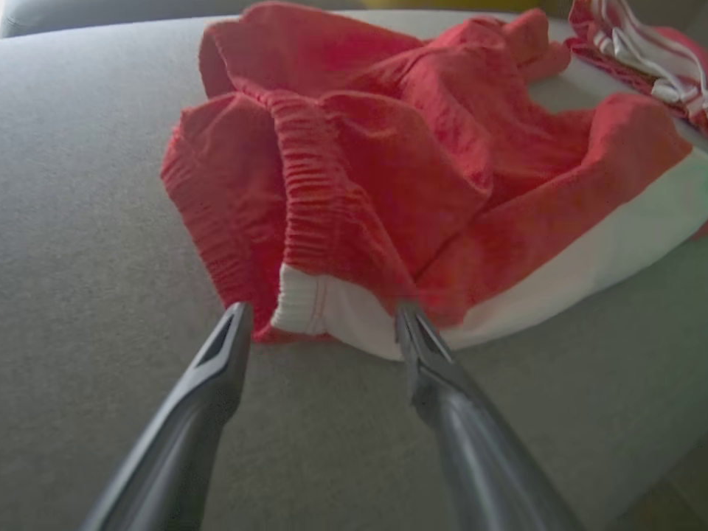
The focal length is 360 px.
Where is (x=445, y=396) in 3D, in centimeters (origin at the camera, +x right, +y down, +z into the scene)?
(1.9, 2.7, 7.8)

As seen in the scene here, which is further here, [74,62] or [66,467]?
[74,62]

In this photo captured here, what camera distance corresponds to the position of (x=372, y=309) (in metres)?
0.12

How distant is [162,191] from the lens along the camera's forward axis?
153 mm

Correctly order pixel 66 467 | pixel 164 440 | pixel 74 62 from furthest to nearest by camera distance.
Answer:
pixel 74 62
pixel 66 467
pixel 164 440

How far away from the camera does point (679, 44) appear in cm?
30.1

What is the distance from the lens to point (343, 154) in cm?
11.8

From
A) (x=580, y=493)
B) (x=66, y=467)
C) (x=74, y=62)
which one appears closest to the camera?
(x=66, y=467)

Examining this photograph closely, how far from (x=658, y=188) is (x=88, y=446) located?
0.27 metres

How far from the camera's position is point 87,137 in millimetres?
166

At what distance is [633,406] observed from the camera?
0.16 meters

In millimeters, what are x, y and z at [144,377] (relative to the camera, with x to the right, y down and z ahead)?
(-68, 36, 111)

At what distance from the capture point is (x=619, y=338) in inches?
6.83

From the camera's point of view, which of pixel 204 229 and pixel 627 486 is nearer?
pixel 204 229

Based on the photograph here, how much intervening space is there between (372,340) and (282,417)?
3.9 cm

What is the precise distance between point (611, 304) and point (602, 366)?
33 millimetres

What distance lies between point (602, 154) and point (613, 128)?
0.02m

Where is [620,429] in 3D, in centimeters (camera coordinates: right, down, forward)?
(11.0, 6.8, 15.7)

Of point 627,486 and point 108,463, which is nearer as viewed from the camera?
point 108,463

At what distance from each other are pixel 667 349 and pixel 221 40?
0.25 m

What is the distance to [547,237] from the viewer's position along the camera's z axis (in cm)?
15.8

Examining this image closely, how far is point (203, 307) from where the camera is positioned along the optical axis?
0.13 meters
